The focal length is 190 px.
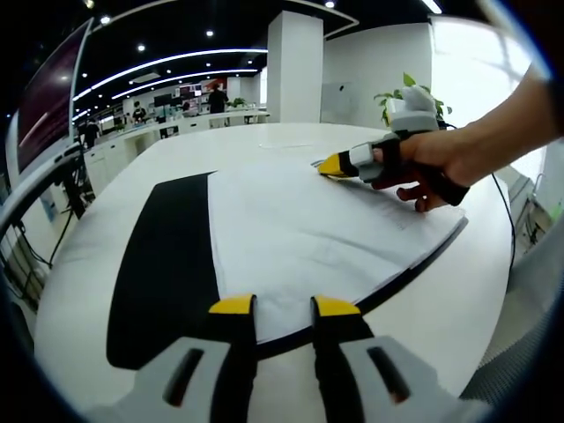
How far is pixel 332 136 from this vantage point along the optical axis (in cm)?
68.8

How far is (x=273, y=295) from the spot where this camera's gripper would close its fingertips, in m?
0.013

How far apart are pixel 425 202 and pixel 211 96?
4602 millimetres

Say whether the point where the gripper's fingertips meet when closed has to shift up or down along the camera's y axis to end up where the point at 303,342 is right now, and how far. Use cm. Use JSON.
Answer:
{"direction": "down", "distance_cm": 2.4}

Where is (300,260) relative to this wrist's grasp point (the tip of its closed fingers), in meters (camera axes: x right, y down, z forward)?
(0.010, -0.018, 0.034)

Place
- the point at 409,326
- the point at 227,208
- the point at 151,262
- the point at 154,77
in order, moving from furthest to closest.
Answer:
the point at 154,77
the point at 227,208
the point at 151,262
the point at 409,326

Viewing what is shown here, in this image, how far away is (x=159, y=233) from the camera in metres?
0.177

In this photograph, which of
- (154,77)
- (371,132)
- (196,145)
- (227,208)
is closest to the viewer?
(227,208)

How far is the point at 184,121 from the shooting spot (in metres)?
1.795

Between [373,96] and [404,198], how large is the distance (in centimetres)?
297.0

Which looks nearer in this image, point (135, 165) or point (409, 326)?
point (409, 326)

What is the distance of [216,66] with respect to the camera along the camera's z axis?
15.225ft

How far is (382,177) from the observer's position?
0.210 meters

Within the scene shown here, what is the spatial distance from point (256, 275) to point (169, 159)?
1.484 feet

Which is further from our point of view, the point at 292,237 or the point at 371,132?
the point at 371,132

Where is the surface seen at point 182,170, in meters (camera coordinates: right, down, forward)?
(-0.214, -0.086, 0.344)

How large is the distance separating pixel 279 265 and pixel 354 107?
330.7cm

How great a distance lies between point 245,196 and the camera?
9.55 inches

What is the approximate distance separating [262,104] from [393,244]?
6.761 meters

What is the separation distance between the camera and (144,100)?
4.394m

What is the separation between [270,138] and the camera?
1.915ft

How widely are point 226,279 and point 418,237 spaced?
194 mm

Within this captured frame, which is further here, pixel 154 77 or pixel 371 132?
pixel 154 77

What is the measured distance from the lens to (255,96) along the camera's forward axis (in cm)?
602.5

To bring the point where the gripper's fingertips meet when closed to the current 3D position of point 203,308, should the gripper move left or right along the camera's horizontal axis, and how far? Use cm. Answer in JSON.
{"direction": "left", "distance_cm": 6.2}

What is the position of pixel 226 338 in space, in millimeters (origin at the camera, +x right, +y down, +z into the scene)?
(-25, 56, 65)

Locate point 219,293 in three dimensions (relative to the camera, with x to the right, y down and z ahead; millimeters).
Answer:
(-48, 61, 123)
